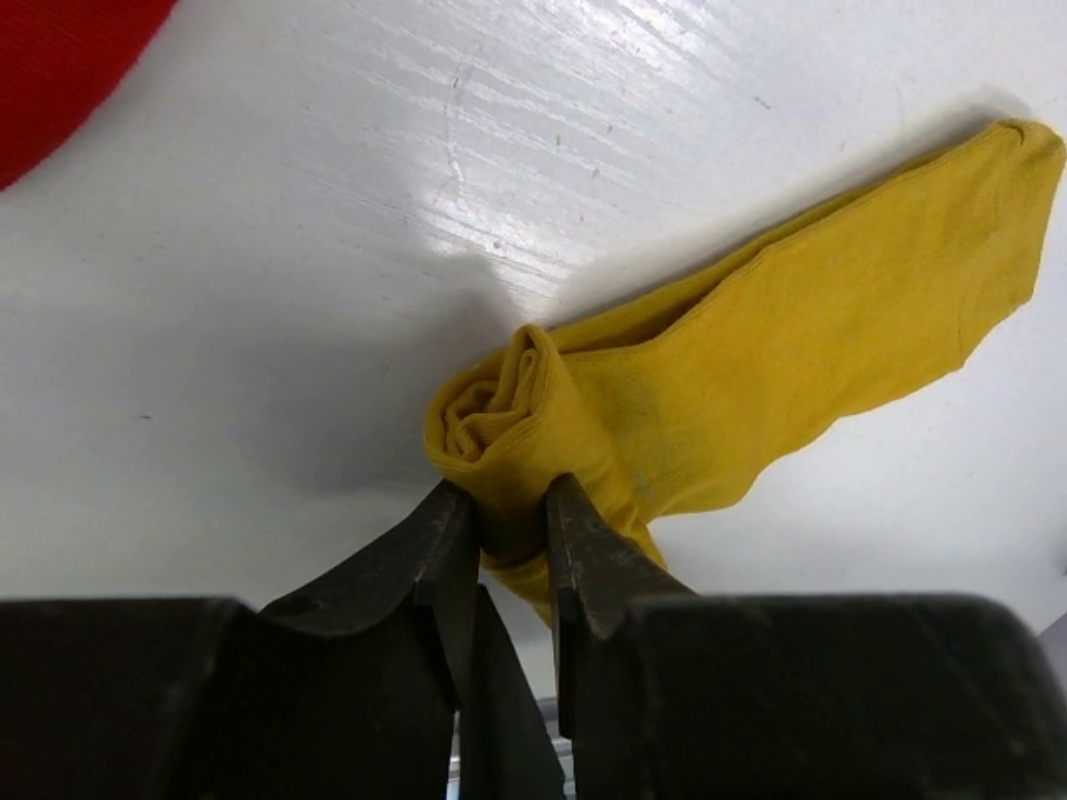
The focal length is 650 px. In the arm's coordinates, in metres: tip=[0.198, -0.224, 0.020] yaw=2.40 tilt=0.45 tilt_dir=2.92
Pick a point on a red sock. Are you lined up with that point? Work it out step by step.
Red sock: pixel (69, 50)
Going straight down, the gripper lands at: (491, 442)
Gap right in the image ≈ -0.053 m
Gap up in the image ≈ 0.092 m
Image right, in the arm's axes = (cos(yaw), sin(yaw)) = (cos(2.40), sin(2.40)) = (-0.737, 0.675)
Image up, in the arm's axes = (-sin(yaw), cos(yaw)) = (-0.675, -0.737)
Move = gap right × image right + gap up × image up = -0.053 × (-0.737, 0.675) + 0.092 × (-0.675, -0.737) = (-0.023, -0.104) m
New position = tip + move = (0.198, -0.224) + (-0.023, -0.104) = (0.175, -0.328) m
Distance to move = √((-0.023)² + (-0.104)²) = 0.107 m
Lined up (within 0.02 m)? 0.107 ≥ 0.02, so no
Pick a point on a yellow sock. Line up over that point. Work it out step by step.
Yellow sock: pixel (669, 395)
Going straight down, the gripper lands at: (491, 442)
Gap right in the image ≈ 0.045 m
Gap up in the image ≈ 0.007 m
Image right, in the arm's axes = (cos(yaw), sin(yaw)) = (cos(2.40), sin(2.40)) = (-0.737, 0.675)
Image up, in the arm's axes = (-sin(yaw), cos(yaw)) = (-0.675, -0.737)
Move = gap right × image right + gap up × image up = 0.045 × (-0.737, 0.675) + 0.007 × (-0.675, -0.737) = (-0.038, 0.025) m
New position = tip + move = (0.198, -0.224) + (-0.038, 0.025) = (0.160, -0.199) m
Distance to move = √((-0.038)² + 0.025²) = 0.045 m
Lined up before moving (within 0.02 m)? 0.045 ≥ 0.02, so no
